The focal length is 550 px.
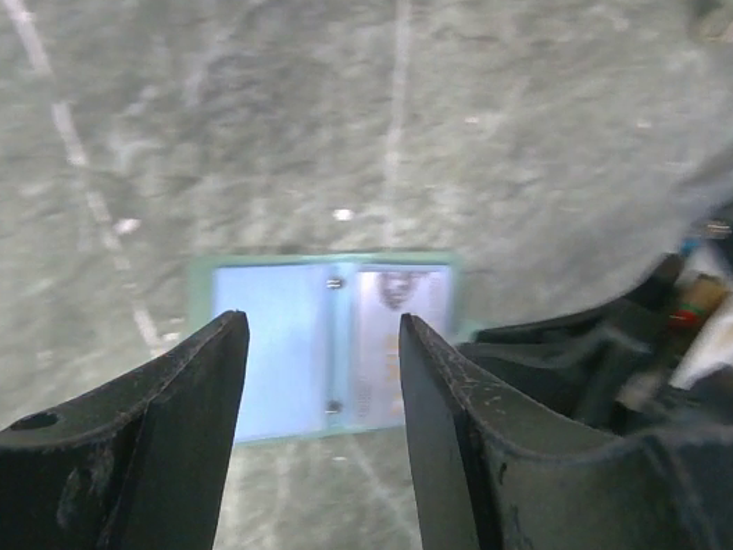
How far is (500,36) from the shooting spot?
322 millimetres

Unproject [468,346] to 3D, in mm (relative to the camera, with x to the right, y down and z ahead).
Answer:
(55, 38, 298)

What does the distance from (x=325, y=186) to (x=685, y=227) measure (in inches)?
10.61

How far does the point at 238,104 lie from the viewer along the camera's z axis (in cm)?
27.3

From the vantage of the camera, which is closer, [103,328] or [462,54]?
[103,328]

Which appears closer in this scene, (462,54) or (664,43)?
(462,54)

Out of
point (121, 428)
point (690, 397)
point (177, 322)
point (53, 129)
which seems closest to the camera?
point (121, 428)

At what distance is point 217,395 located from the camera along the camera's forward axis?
11.6cm

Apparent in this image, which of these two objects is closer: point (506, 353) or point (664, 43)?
point (506, 353)

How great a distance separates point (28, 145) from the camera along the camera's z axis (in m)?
0.241

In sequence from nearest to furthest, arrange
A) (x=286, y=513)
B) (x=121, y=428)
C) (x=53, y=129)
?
(x=121, y=428)
(x=53, y=129)
(x=286, y=513)

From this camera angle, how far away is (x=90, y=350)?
10.31 inches

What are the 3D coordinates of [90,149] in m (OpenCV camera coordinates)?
(-0.131, -0.060, 0.251)

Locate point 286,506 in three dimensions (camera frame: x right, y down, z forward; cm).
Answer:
(-4.6, 13.1, 31.0)

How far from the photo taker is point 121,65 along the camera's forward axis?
0.251 meters

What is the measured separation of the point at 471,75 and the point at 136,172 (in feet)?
0.642

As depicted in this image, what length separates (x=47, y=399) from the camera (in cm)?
25.8

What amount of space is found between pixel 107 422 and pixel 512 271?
30.1 cm

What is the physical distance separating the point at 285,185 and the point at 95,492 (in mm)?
239

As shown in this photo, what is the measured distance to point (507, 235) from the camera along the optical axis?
1.119 ft

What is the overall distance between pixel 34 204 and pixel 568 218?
0.307 metres

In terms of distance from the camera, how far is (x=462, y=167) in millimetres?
324

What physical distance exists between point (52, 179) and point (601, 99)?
1.072 feet
